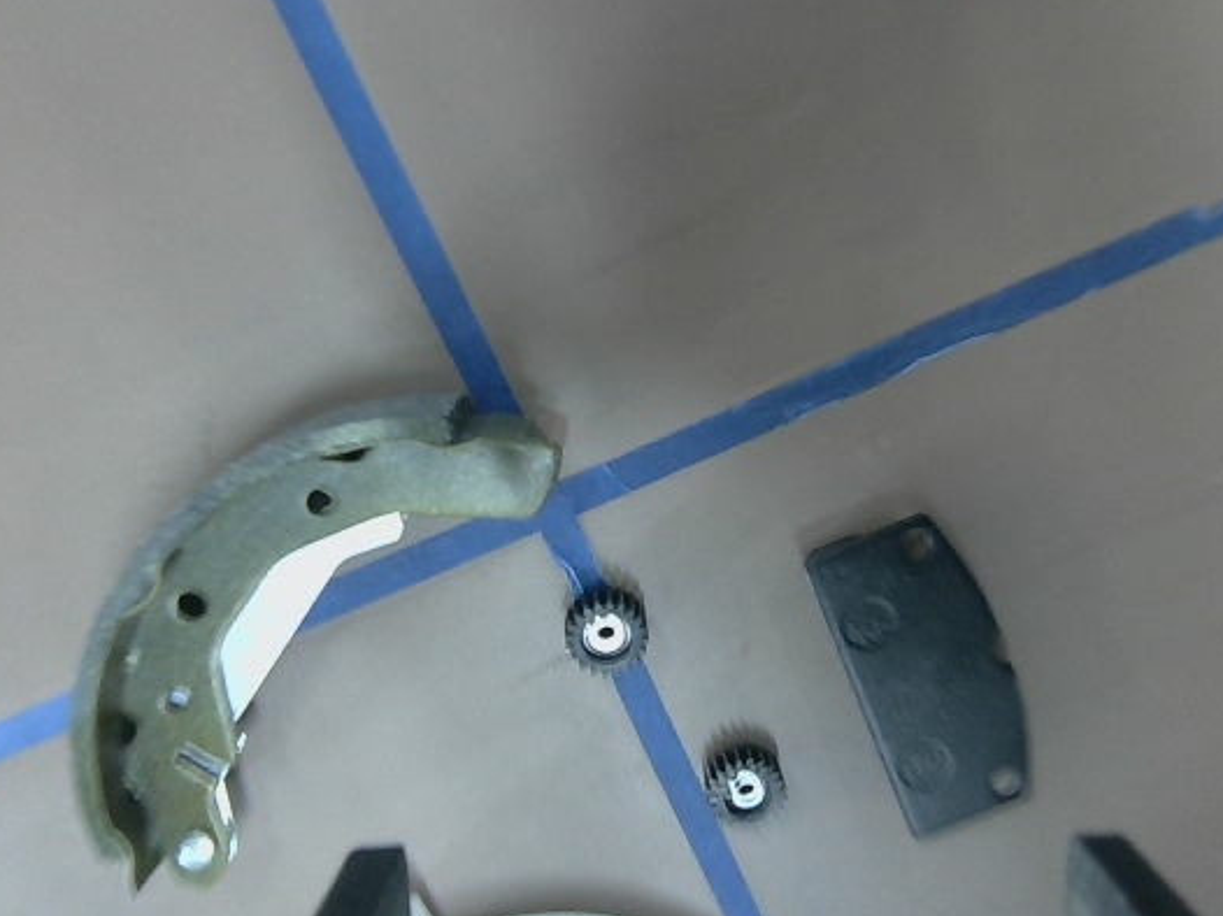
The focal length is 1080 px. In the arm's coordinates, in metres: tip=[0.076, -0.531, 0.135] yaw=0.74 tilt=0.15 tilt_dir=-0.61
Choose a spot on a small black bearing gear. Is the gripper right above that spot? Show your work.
Small black bearing gear: pixel (605, 624)
Going straight down, the gripper lands at: (673, 562)
Gap right in the image ~ -0.018 m
Gap up in the image ~ -0.014 m
Image right, in the arm's axes = (cos(yaw), sin(yaw)) = (cos(0.74), sin(0.74)) = (0.738, 0.674)
Image up, in the arm's axes = (-sin(yaw), cos(yaw)) = (-0.674, 0.738)
Move = gap right * image right + gap up * image up = -0.018 * (0.738, 0.674) + (-0.014) * (-0.674, 0.738) = (-0.004, -0.022) m
Goal = tip + move = (0.076, -0.531) + (-0.004, -0.022) = (0.072, -0.553) m
Distance to move = sqrt((-0.004)**2 + (-0.022)**2) = 0.022 m
Lined up (within 0.02 m)? 0.022 >= 0.02, so no
